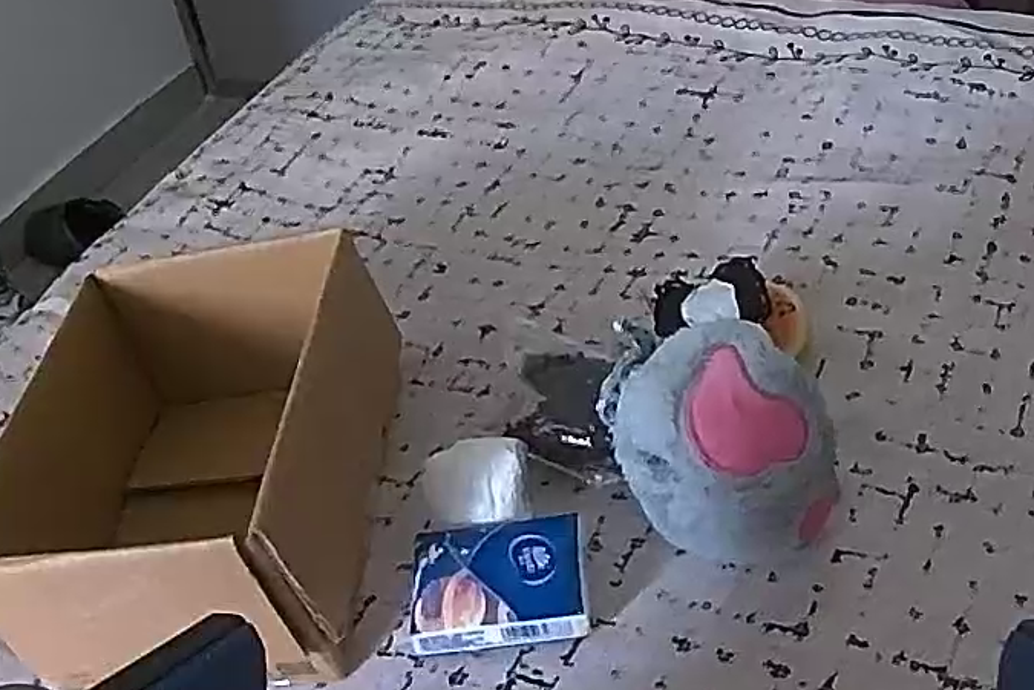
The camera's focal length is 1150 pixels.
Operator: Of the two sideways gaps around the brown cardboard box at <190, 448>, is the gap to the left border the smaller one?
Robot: Yes
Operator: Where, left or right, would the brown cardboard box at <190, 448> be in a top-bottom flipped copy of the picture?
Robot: Left
